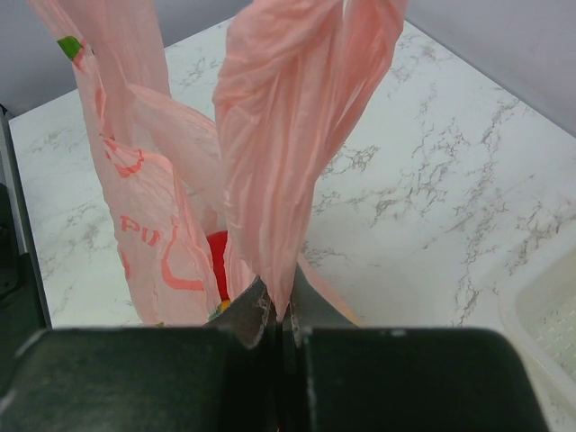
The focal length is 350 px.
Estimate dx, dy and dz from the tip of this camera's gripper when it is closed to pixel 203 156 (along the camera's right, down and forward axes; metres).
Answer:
(-0.048, -0.058, 0.065)

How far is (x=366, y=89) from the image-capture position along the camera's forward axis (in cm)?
9.3

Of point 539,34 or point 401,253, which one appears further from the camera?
point 539,34

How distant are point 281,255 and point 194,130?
141mm

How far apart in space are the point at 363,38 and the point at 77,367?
0.287 ft

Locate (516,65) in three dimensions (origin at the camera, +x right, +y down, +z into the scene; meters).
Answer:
(0.336, -0.221, 0.508)

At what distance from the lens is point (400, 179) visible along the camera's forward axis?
1.533ft

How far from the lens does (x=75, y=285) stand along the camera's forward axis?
1.476 feet

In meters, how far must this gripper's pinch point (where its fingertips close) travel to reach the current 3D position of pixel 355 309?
0.27

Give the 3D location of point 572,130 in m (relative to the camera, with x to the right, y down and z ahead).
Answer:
(0.393, -0.118, 0.478)

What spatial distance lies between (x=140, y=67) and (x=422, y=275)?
0.35 meters

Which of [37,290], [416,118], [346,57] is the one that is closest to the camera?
[346,57]

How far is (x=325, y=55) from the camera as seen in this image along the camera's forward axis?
81 mm

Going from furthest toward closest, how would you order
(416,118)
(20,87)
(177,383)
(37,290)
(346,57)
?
(20,87) → (416,118) → (37,290) → (346,57) → (177,383)

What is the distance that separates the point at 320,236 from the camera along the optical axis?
442mm

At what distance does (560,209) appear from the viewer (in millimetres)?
420

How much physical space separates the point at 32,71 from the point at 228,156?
30.08 inches

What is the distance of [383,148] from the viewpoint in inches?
19.47

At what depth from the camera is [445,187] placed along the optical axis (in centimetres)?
45.3

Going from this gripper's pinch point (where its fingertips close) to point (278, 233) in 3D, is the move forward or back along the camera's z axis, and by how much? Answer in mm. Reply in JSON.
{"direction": "back", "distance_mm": 53}

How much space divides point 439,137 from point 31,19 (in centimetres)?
68.9

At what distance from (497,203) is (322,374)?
47.8cm

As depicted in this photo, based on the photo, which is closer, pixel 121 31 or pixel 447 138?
pixel 121 31

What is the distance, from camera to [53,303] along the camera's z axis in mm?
441

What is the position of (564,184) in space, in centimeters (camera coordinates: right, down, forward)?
(34.8, -4.1, 43.5)

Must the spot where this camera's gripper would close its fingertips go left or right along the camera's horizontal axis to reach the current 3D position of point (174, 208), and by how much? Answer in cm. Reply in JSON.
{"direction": "left", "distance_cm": 6.5}

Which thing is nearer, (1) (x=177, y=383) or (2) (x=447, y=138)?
(1) (x=177, y=383)
